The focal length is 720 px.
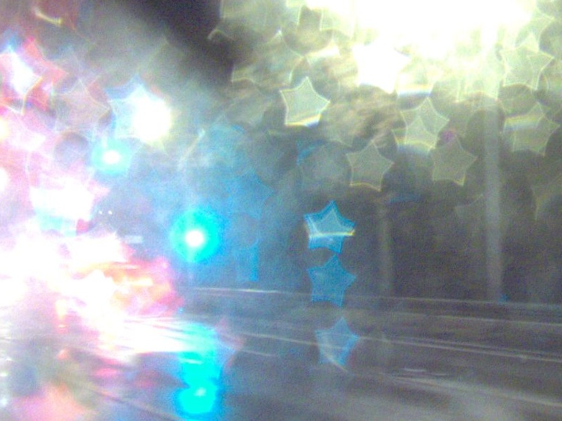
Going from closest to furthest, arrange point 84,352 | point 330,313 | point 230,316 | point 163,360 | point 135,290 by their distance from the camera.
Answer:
1. point 163,360
2. point 84,352
3. point 330,313
4. point 230,316
5. point 135,290

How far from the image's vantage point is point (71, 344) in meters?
15.5

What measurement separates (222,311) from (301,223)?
2401cm

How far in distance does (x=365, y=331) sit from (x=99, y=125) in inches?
582

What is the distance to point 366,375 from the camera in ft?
32.6

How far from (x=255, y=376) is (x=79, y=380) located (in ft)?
7.77

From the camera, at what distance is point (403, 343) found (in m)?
14.5

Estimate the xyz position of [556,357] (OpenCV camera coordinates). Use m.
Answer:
(4.47, 2.33, 11.17)

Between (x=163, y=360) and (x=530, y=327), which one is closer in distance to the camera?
(x=163, y=360)

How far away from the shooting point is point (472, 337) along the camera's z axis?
13109 mm

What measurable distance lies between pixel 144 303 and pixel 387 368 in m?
16.2

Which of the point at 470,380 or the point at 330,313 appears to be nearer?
the point at 470,380

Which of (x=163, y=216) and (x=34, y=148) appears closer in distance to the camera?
(x=34, y=148)

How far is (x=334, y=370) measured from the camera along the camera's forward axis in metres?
10.6

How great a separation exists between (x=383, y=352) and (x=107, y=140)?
16.4m

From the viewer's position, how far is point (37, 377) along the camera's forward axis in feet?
35.1

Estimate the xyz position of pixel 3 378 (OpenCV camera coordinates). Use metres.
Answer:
(-3.88, 2.33, 10.56)

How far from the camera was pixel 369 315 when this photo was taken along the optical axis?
1706 cm

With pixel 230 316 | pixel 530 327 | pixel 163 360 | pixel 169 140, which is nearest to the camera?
pixel 163 360

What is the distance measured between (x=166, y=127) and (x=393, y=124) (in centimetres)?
1198

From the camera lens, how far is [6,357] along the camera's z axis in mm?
13361

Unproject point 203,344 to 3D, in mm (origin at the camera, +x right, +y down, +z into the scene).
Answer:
(-1542, 2645, 14769)

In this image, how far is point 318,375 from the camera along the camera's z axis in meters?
9.78
